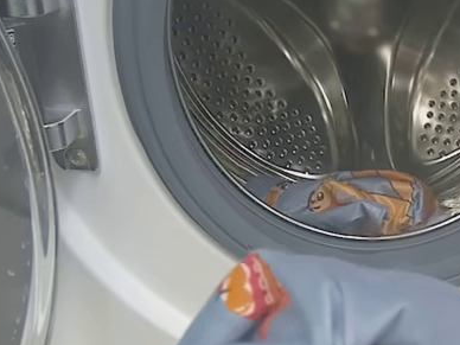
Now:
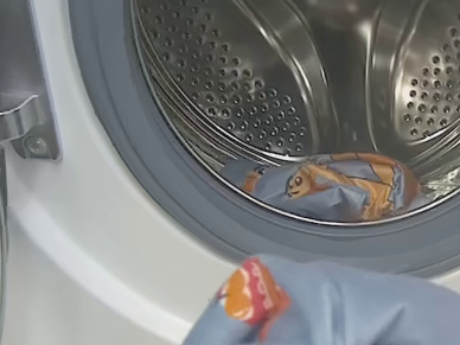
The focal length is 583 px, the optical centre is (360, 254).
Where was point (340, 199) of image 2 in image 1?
[361, 214]
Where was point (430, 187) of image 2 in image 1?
[447, 205]
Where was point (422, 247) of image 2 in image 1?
[441, 260]
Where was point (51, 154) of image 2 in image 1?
[90, 166]
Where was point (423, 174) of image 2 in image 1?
[441, 192]
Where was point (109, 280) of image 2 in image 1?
[139, 287]
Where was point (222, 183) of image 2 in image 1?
[248, 196]
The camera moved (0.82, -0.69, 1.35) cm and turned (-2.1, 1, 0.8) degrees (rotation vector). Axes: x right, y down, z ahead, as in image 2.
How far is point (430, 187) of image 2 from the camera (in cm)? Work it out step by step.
Same point in image 1: (447, 205)
Lens distortion: small
With the camera's turn undone = (447, 205) rotated by (2.1, -1, -0.8) degrees = (436, 182)
Shift in x = 436 − 430 = 6 px, too small to triangulate
Depth by eye ≈ 50.2 cm
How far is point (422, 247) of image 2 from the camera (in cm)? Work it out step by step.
Same point in image 1: (441, 260)
Lens distortion: small
With the camera's turn undone = (441, 260) rotated by (2.1, -1, -0.8) degrees = (431, 238)
Shift in x = 431 − 422 = 9 px, too small to triangulate
Depth by eye ≈ 43.1 cm
